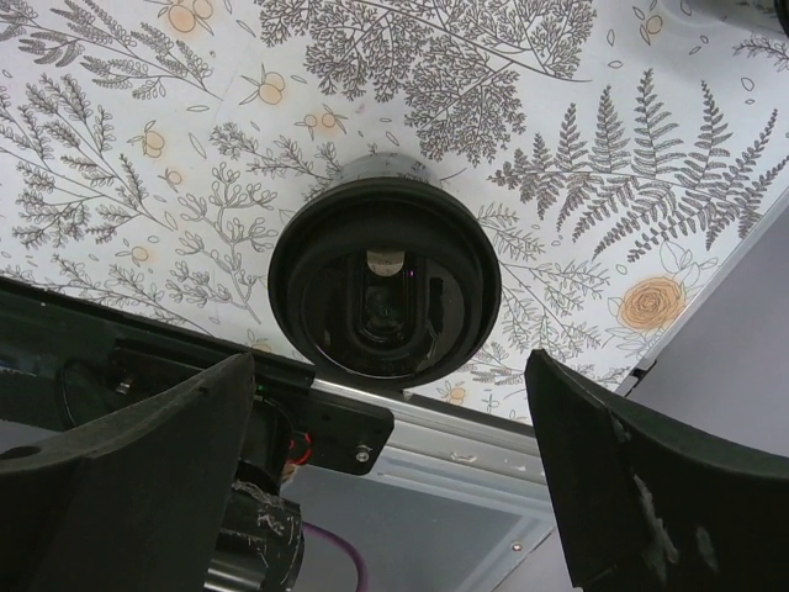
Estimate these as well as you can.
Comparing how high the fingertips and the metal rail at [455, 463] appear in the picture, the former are higher.
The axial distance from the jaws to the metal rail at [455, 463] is 0.070 m.
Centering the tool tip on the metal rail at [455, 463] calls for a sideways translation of 0.050 m right.
